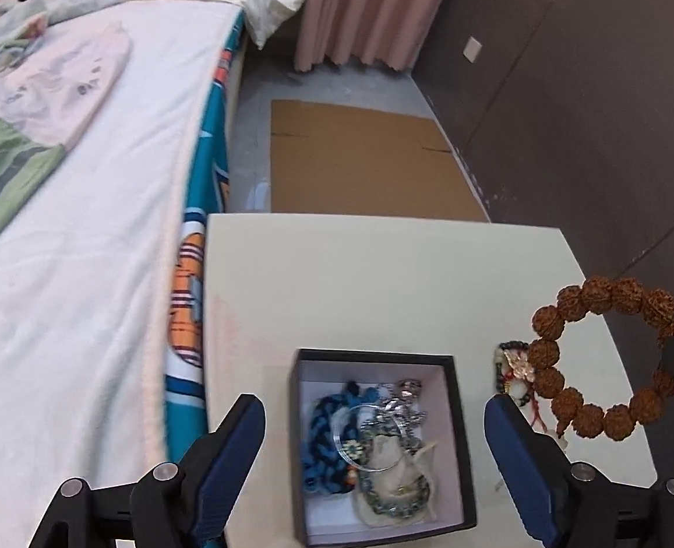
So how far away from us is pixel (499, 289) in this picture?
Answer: 347 millimetres.
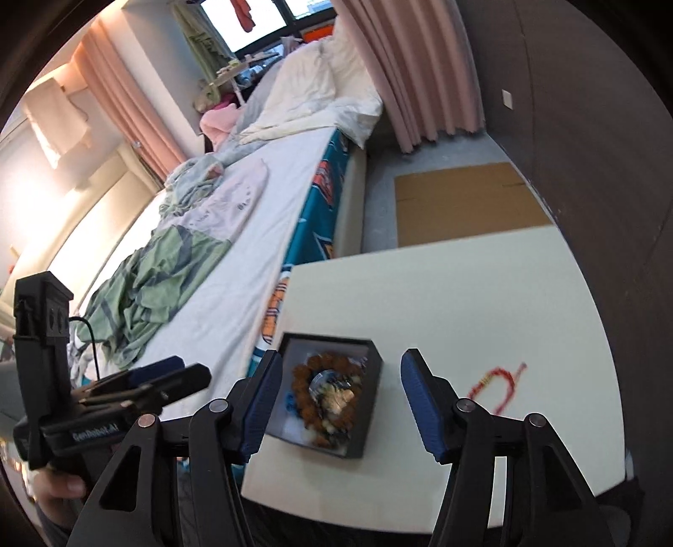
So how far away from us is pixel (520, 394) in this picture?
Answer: 202 millimetres.
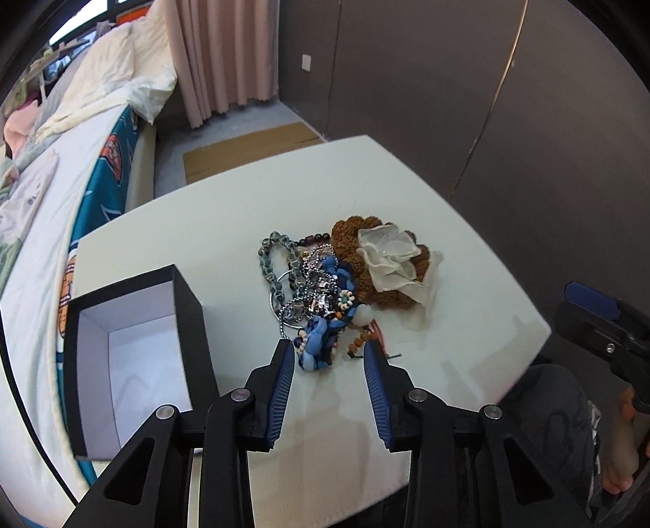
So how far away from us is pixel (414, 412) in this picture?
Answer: 68 millimetres.
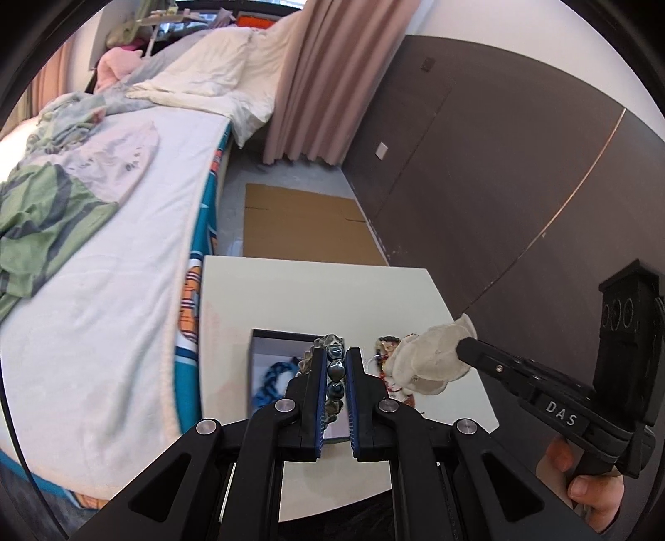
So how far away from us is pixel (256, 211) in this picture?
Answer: 1174 millimetres.
